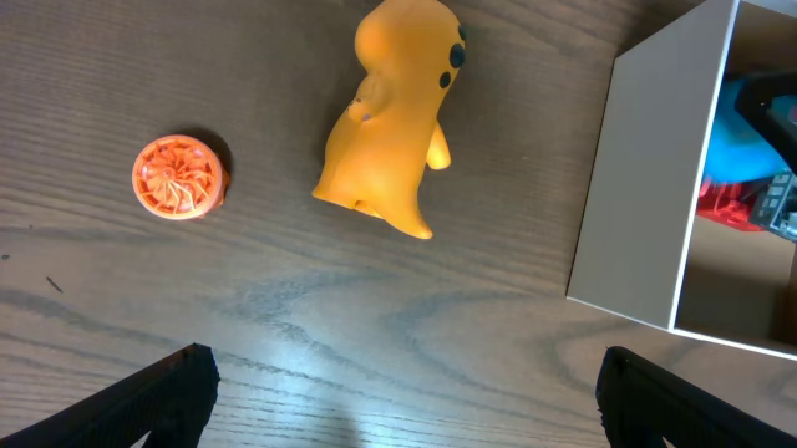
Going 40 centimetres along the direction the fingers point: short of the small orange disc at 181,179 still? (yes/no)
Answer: no
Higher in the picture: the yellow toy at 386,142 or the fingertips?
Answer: the yellow toy at 386,142
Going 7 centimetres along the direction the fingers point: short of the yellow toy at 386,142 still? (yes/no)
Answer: yes
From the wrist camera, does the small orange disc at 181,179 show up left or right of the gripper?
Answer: left
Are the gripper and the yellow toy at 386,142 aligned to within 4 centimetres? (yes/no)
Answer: yes
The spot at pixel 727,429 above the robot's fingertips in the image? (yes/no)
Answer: no
